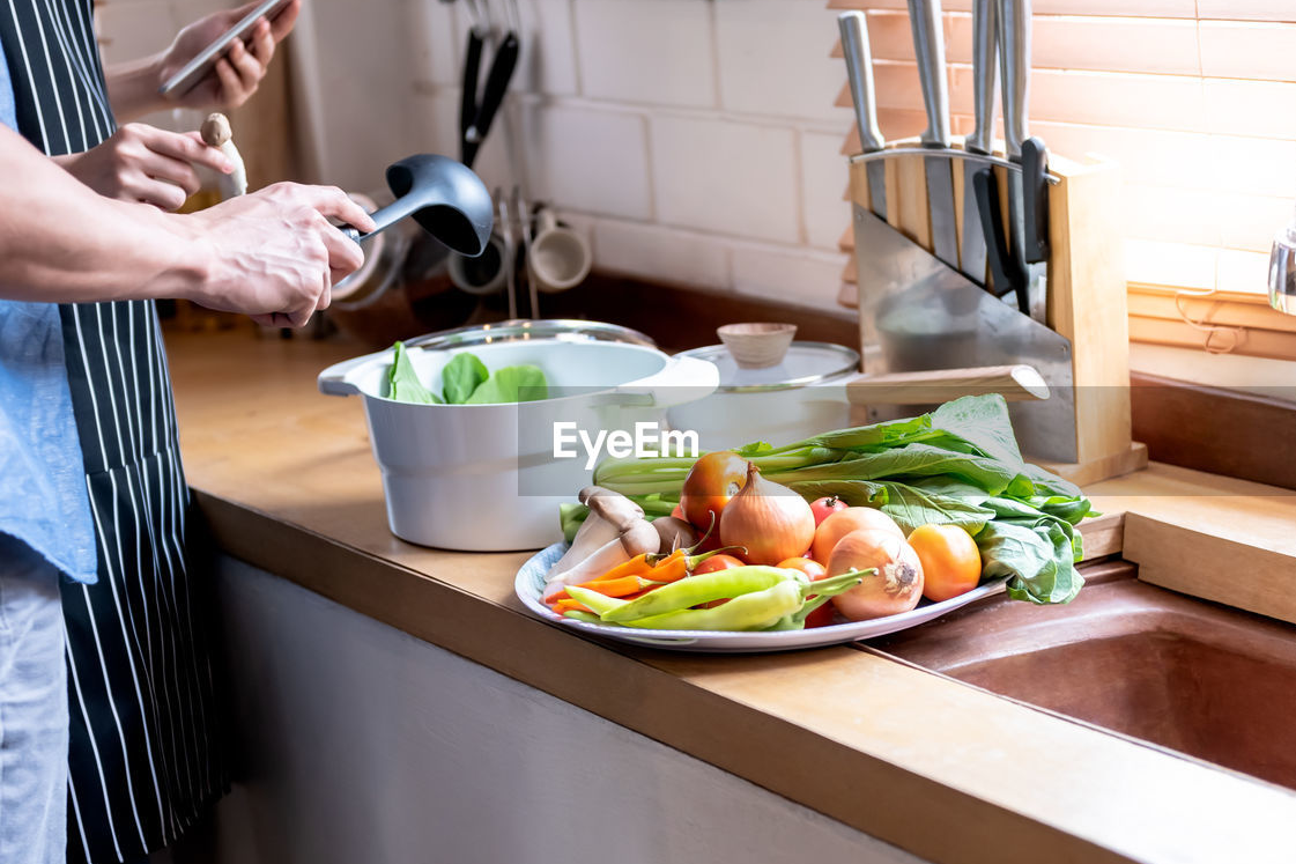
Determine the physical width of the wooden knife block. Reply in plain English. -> Around 0.19 meters, I'd say.
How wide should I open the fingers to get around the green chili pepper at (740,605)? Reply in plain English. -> About 0.03 meters, judging by the image.
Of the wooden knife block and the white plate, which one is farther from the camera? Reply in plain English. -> The wooden knife block is further.
